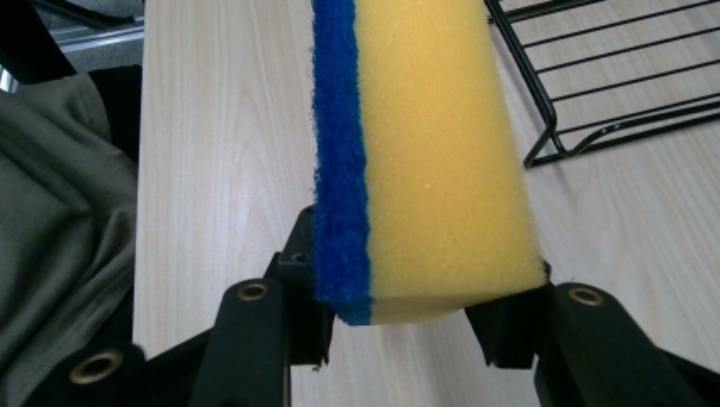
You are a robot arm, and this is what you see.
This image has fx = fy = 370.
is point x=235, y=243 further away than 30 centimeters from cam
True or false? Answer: False.
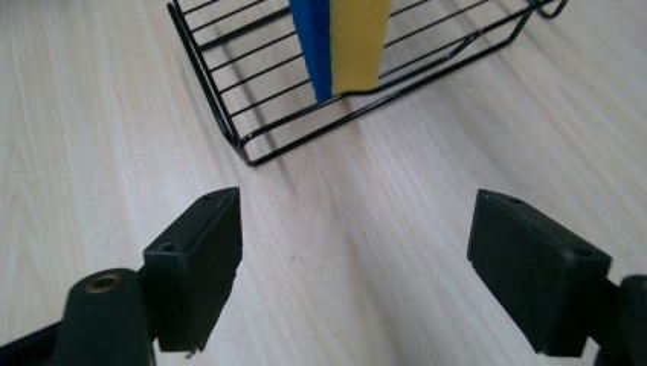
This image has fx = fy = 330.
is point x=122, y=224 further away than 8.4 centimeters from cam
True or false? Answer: True.
